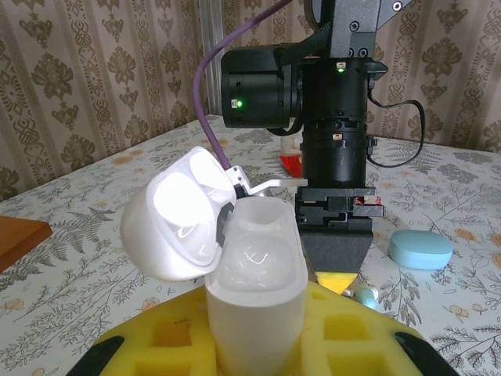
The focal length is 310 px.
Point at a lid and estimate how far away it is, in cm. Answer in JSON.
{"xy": [174, 218], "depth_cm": 6.9}
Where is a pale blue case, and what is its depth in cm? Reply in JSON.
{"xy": [415, 248], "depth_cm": 30.5}
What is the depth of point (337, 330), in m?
0.075
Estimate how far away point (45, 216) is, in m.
0.420
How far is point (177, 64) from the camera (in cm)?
74.3
